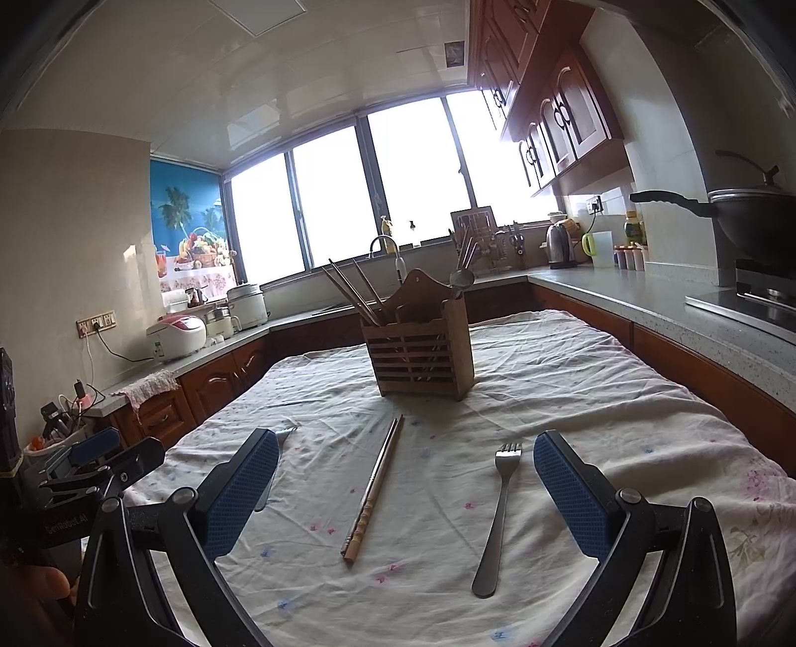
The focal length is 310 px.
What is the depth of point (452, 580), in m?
0.144
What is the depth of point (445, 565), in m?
0.158
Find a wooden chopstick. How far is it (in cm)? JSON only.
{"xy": [349, 551], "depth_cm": 17.8}
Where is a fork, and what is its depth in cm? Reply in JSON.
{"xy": [507, 457], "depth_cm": 23.8}
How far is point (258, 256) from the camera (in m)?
2.227
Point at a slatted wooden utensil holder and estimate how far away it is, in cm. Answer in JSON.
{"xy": [424, 353], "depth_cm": 40.4}
